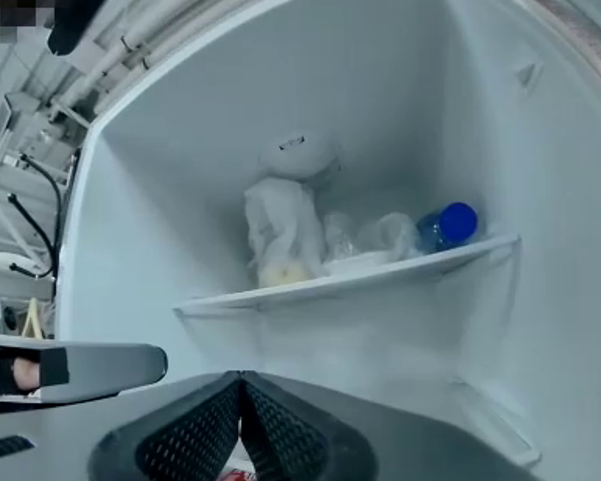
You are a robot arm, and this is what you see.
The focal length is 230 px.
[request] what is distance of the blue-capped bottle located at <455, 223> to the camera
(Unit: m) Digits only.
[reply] 0.258
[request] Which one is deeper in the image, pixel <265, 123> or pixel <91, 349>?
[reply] pixel <265, 123>
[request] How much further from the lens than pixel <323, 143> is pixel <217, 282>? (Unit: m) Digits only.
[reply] 0.056
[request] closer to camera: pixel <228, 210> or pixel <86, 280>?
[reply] pixel <86, 280>
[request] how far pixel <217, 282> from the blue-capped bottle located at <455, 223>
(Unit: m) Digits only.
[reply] 0.372
